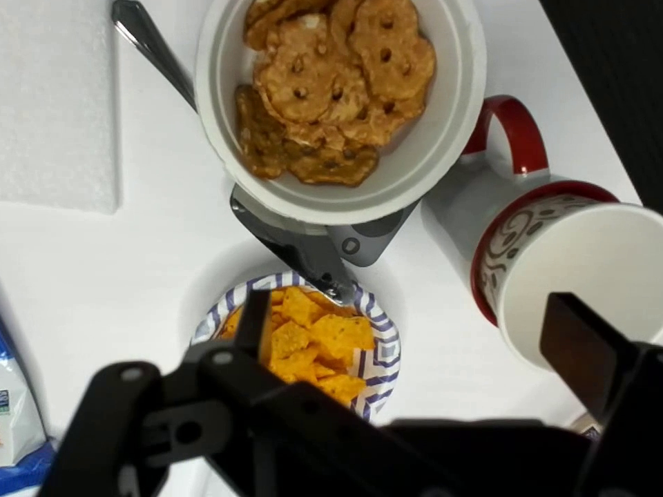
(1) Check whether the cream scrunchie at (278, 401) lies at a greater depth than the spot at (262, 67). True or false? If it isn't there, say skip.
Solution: skip
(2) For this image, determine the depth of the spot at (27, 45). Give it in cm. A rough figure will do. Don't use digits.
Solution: Twenty-eight centimetres.
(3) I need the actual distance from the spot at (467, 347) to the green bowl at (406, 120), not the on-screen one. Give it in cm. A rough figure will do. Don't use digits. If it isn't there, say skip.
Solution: skip
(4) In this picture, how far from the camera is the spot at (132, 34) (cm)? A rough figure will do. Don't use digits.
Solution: Twenty-nine centimetres.
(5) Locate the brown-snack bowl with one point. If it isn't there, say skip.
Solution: (457, 83)
